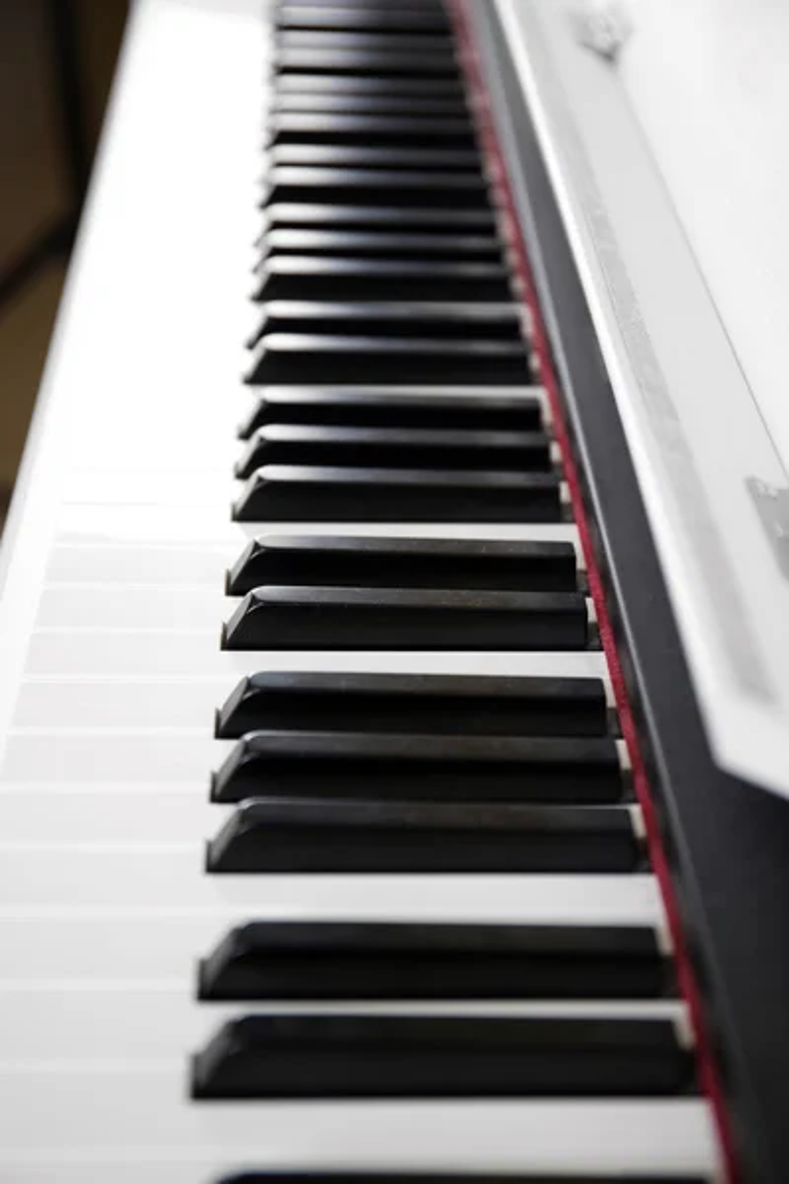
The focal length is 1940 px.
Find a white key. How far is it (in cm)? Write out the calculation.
Position in the image: (235, 666)
Opposite edges: (30, 650), (606, 666)
Size in pixels = √((606 - 30)² + (666 - 650)²) = 576 px
Actual size ≈ 13.6 cm
Distance from the camera = focal length · actual size / size in pixels = 1940 · 13.6 / 576 = 45.8 cm
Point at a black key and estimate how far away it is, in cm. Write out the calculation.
Position in the image: (442, 1058)
Opposite edges: (198, 1058), (691, 1058)
Size in pixels = 691 - 198 = 493 px
Actual size ≈ 9.9 cm
Distance from the camera = focal length · actual size / size in pixels = 1940 · 9.9 / 493 = 39.0 cm
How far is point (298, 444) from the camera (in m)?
0.503
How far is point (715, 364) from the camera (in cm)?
45.7
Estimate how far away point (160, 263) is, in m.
0.565
